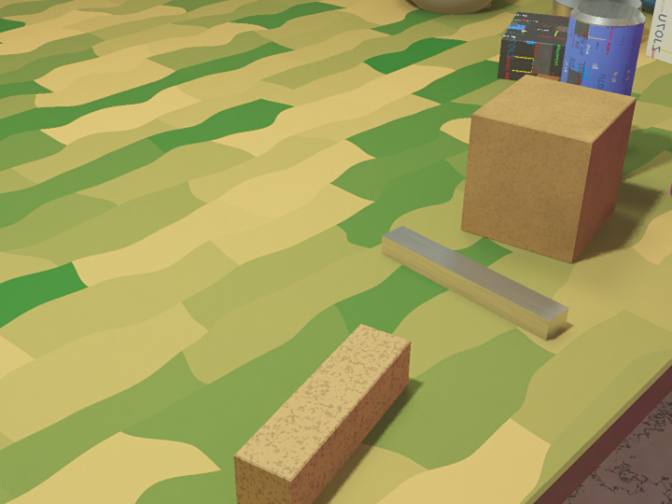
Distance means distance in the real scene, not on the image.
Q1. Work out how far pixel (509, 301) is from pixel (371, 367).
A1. about 12.3cm

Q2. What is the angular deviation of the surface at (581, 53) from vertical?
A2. about 0°

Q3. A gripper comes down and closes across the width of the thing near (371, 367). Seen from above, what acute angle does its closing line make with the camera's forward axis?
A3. about 60°

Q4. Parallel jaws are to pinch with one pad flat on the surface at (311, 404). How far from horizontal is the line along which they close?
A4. about 90°

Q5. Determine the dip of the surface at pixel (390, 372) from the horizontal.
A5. about 89°

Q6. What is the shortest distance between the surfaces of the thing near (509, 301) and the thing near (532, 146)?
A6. about 4.5cm

